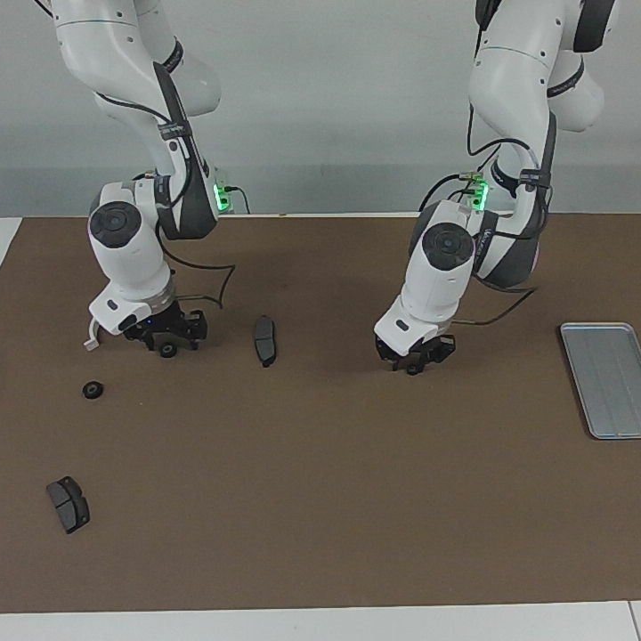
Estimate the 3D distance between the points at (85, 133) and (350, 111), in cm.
85.7
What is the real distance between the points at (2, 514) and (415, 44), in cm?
149.1
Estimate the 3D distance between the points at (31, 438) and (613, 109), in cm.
186.5
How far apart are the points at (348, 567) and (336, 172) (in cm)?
144.0
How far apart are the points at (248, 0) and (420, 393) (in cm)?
116.1
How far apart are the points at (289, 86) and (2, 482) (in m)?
1.30
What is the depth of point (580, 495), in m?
0.88
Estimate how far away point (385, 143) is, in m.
1.85
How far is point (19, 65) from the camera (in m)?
1.56
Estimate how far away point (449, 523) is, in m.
0.85
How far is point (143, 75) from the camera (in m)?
0.77
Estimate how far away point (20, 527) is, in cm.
83.2
